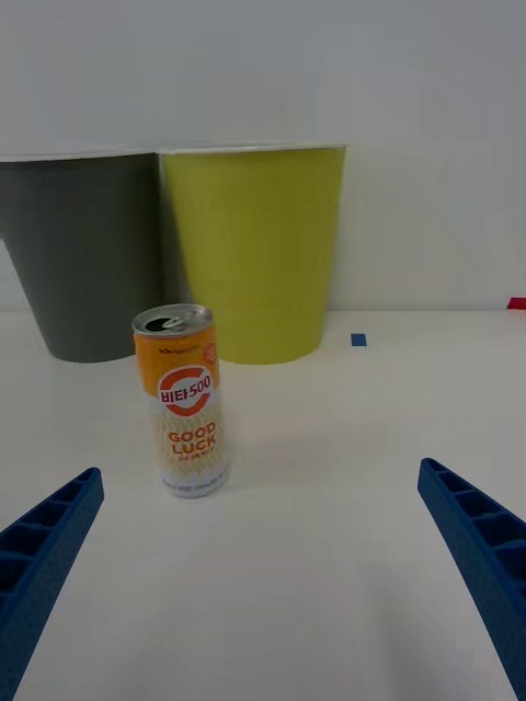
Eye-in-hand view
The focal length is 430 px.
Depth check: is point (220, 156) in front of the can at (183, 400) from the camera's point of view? no
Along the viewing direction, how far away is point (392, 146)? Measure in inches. ~21.4 in
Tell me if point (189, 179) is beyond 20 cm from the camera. yes
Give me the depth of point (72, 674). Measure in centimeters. ~21.0 cm
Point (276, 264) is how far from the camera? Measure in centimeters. ~43.8 cm
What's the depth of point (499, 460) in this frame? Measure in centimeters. ~34.0 cm
